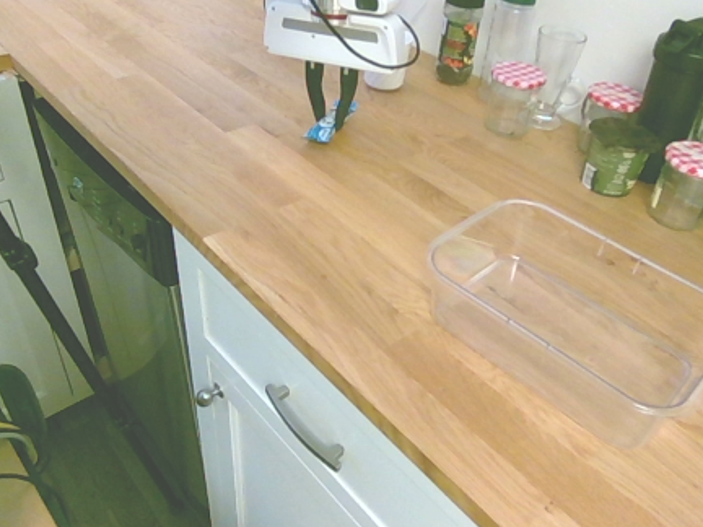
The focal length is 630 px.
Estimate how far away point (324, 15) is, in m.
0.826
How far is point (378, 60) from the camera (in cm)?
84.4
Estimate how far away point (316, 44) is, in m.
0.864
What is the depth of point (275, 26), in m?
0.873
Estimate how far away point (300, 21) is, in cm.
85.9
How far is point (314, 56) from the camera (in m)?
0.873
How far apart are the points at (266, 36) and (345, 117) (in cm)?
15.6
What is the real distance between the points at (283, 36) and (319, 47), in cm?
5.5
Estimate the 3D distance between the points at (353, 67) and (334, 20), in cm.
6.9
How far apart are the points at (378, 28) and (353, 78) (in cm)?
8.2
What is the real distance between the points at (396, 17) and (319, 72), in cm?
13.9
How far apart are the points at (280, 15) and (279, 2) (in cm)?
1.7
